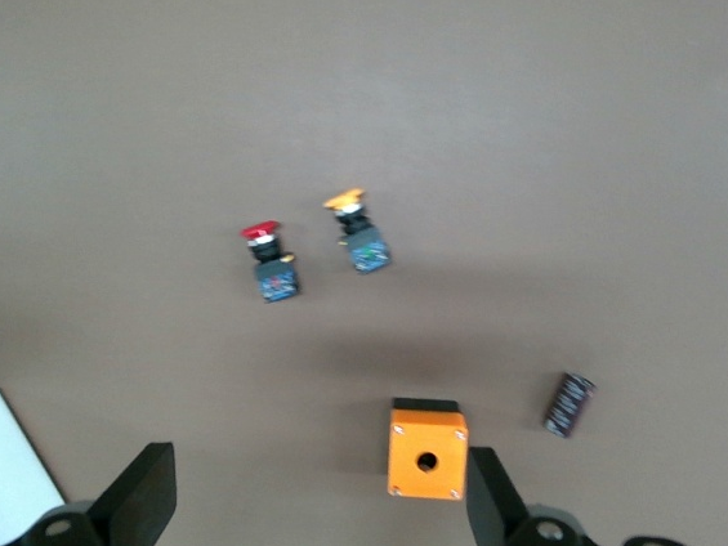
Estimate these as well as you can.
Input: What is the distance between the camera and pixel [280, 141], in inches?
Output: 19.6 inches
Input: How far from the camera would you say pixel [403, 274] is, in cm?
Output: 51.6 centimeters
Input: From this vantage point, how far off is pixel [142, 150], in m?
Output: 0.509 meters
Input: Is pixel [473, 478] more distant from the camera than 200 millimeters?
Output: no
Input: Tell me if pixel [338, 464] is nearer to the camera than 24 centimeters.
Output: no
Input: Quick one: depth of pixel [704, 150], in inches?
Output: 18.8 inches
